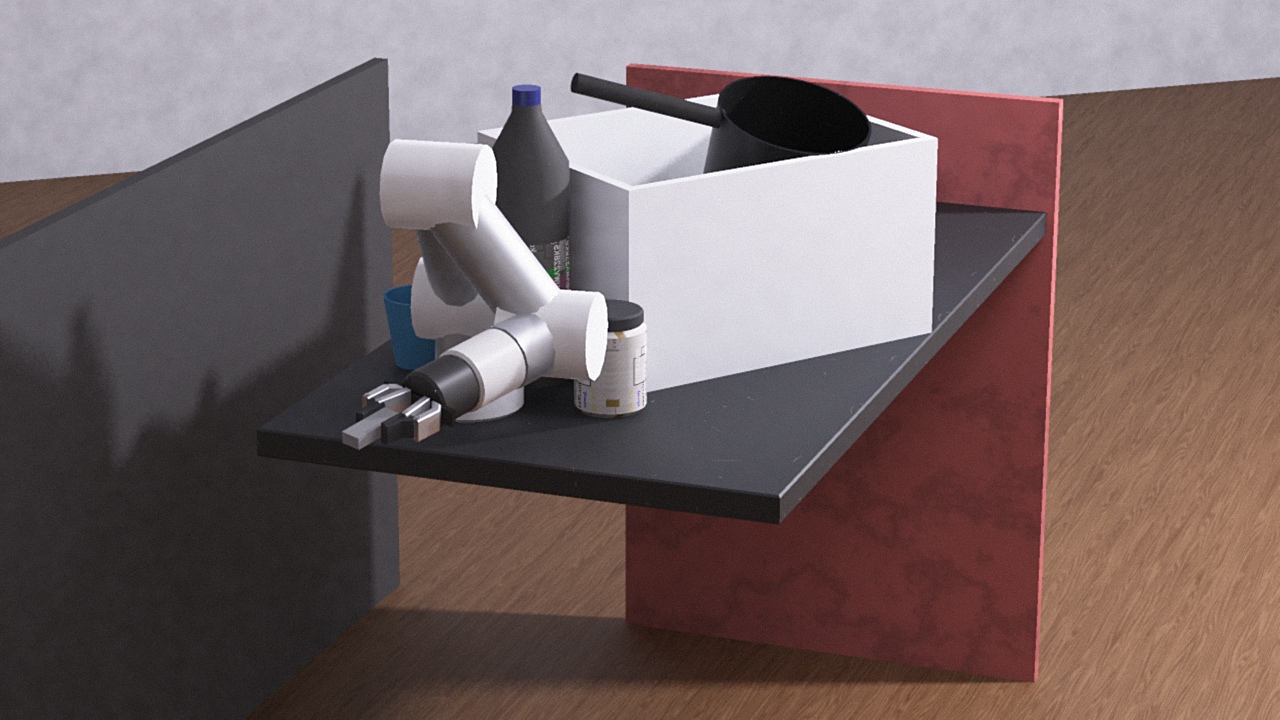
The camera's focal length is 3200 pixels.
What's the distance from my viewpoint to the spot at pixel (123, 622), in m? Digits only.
3.76
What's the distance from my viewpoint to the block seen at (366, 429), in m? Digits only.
2.96
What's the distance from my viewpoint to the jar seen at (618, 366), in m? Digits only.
3.23
